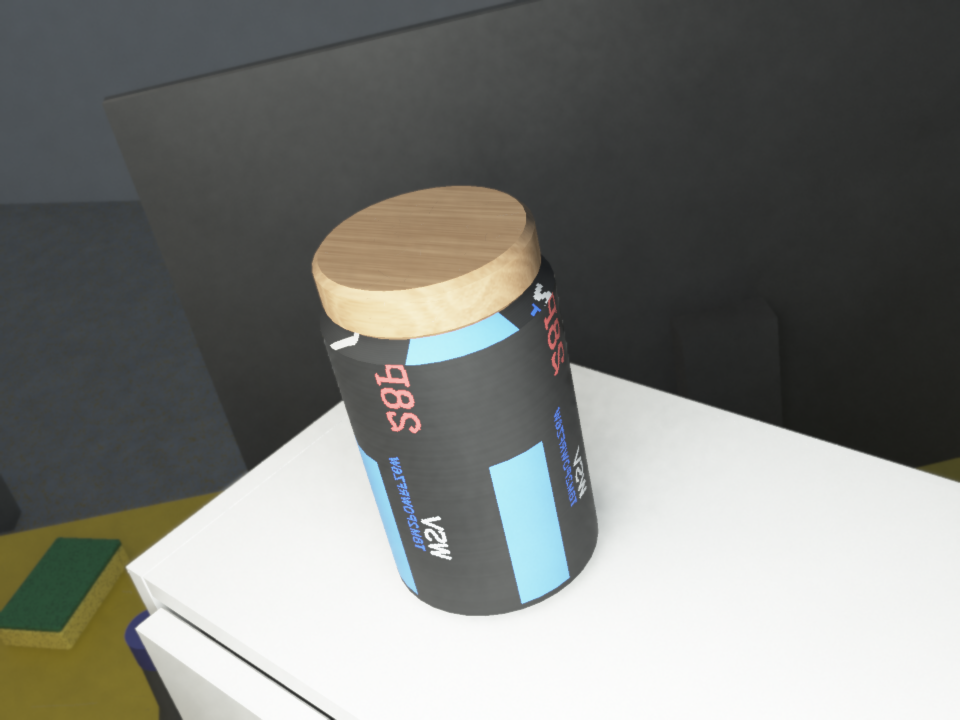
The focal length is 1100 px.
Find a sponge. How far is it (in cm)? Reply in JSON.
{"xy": [62, 592], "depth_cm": 93.2}
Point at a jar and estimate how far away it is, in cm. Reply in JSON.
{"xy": [460, 396], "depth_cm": 29.5}
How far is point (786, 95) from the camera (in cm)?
57.8
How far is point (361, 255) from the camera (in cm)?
30.2
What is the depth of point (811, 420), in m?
0.70
